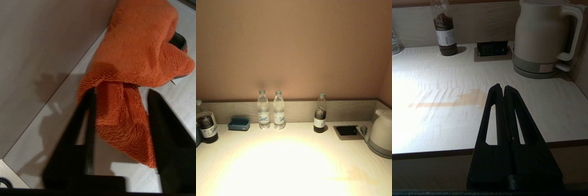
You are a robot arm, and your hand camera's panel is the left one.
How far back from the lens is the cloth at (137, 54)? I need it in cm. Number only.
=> 15.2
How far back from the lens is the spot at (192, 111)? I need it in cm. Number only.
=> 21.1
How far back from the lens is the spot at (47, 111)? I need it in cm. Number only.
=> 23.9
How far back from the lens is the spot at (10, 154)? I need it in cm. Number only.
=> 23.7
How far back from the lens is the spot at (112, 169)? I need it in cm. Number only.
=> 21.7
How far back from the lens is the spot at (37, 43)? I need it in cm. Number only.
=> 15.4
